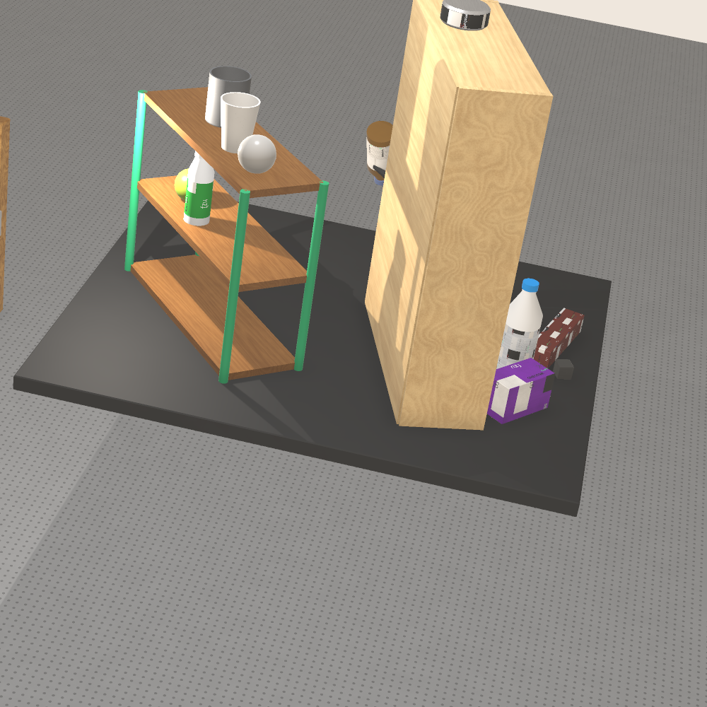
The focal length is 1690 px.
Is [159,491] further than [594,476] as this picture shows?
No

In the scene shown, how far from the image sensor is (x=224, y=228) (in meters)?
3.133

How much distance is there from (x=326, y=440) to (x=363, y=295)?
0.551 meters

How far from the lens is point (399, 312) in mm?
3033

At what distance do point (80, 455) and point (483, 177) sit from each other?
1656 mm

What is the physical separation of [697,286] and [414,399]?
257.6cm

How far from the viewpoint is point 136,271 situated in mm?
3325

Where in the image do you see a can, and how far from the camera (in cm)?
[465, 14], 290.7 cm

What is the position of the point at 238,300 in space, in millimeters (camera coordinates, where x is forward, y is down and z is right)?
(3280, -102, -223)

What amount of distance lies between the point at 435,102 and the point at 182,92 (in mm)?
596

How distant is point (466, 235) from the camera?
2.815 m

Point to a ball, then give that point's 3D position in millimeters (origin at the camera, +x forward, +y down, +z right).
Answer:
(256, 154), at (2880, -339, -164)

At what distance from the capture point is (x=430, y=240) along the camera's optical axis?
2.818 meters

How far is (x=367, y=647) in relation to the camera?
3602 millimetres

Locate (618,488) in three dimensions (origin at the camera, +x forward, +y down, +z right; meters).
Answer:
(4.271, 0.340, 0.670)

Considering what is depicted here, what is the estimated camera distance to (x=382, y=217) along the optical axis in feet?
10.644

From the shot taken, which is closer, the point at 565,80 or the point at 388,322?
the point at 388,322

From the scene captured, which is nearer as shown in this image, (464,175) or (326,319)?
(464,175)

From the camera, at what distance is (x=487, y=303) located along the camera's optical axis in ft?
9.473
